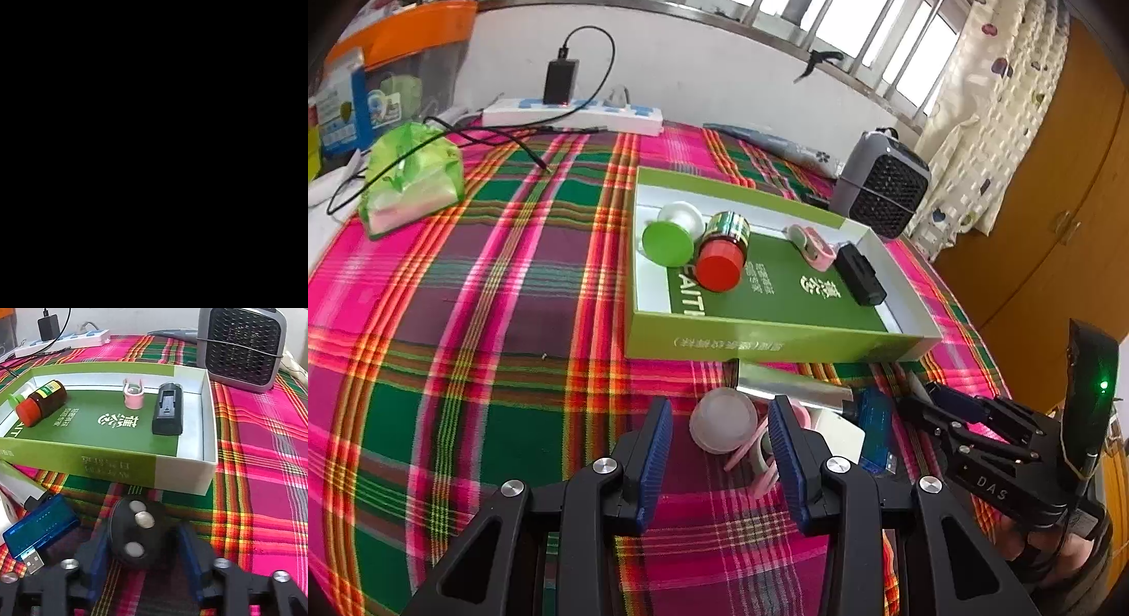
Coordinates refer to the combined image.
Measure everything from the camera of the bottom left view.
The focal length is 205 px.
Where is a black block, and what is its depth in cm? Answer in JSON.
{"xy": [168, 409], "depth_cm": 17.3}
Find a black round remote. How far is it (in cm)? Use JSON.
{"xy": [136, 536], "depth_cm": 10.3}
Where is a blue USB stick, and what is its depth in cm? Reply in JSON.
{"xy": [41, 529], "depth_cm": 11.3}
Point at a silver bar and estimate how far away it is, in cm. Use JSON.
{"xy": [16, 485], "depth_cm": 13.7}
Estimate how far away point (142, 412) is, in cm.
20.3
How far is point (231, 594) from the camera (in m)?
0.059
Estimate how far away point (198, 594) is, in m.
0.066
